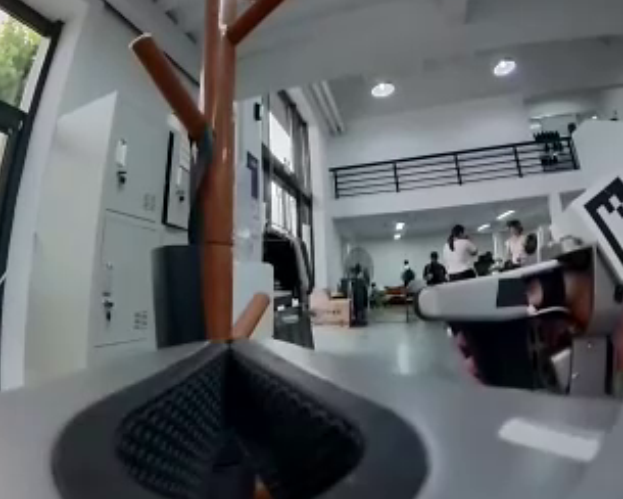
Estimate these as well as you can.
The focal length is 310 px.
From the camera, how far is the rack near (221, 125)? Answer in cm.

The depth is 21.8 cm.

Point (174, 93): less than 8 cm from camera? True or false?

False.

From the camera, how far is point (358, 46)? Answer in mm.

Roughly 2076 mm from the viewpoint.

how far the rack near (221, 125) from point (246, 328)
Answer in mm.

About 163 mm, straight-line.

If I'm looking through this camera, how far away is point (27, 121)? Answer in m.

It's roughly 0.996 m from the lens.

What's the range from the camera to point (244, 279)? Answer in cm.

Somewhere near 182.0 cm.

